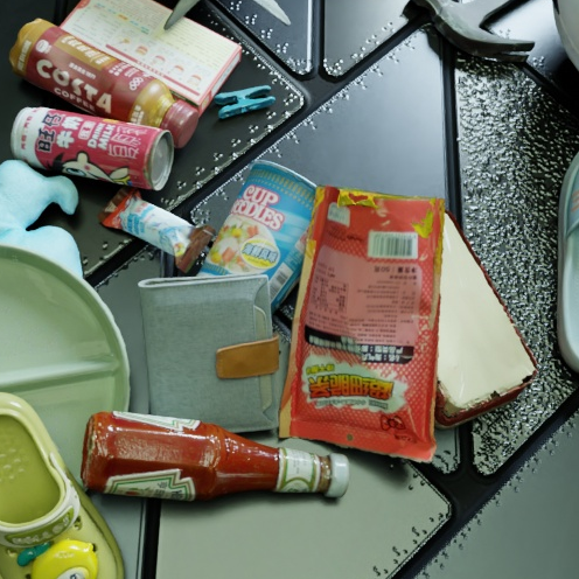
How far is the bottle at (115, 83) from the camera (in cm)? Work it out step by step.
Opposite edges: (16, 38), (194, 132)
Real size ~ 18.2 cm
Size in the image = sqrt((194 - 16)**2 + (132 - 38)**2) = 201 px
Focal length ~ 1070 px
Depth = focal length * real size / size in the image = 1070 * 18.2 / 201 = 96.9 cm
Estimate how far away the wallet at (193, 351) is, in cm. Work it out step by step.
Opposite edges: (231, 275), (231, 431)
Real size ~ 12.2 cm
Size in the image = 431 - 275 = 156 px
Depth = focal length * real size / size in the image = 1070 * 12.2 / 156 = 83.7 cm
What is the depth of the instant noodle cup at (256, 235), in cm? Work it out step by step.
Opposite edges: (274, 162), (216, 276)
Real size ~ 10.6 cm
Size in the image = sqrt((274 - 216)**2 + (276 - 162)**2) = 128 px
Depth = focal length * real size / size in the image = 1070 * 10.6 / 128 = 88.6 cm
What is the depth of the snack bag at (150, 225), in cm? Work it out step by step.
Opposite edges: (111, 198), (203, 254)
Real size ~ 9.2 cm
Size in the image = sqrt((203 - 111)**2 + (254 - 198)**2) = 108 px
Depth = focal length * real size / size in the image = 1070 * 9.2 / 108 = 91.1 cm
